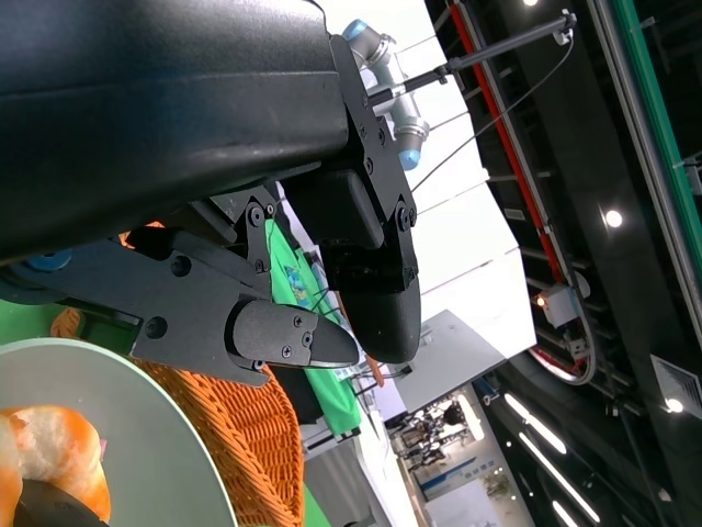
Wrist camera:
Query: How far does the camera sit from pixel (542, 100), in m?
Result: Looks like 3.548 meters.
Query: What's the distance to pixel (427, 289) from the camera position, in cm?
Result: About 205.2 centimeters.
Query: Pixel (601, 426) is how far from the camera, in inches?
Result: Approximately 200.9 inches.
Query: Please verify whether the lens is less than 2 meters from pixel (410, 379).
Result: Yes.
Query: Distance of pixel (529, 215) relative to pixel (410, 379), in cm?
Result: I'd say 402.3 centimeters.
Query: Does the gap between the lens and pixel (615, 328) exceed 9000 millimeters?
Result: No.
